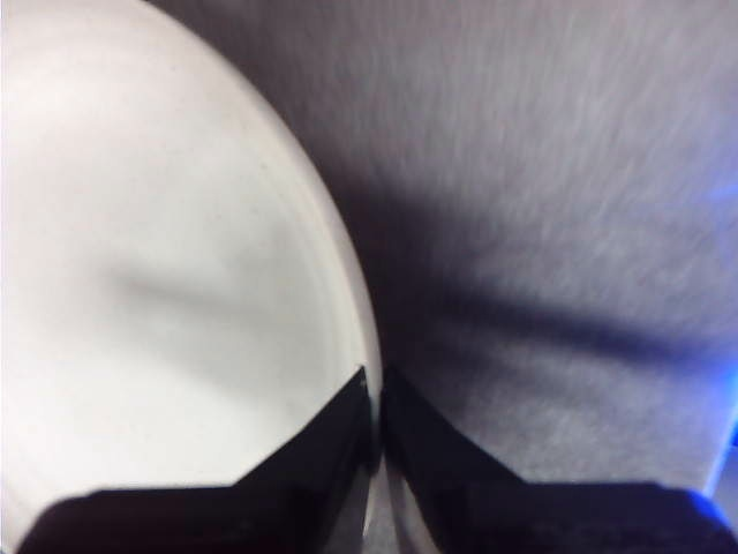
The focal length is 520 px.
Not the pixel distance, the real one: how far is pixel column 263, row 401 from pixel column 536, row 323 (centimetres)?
8.1

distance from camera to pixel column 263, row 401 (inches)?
6.1

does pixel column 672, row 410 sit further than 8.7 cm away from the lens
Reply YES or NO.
YES

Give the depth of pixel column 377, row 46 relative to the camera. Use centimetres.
13.7

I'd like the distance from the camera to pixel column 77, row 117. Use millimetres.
152

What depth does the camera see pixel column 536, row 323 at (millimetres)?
137

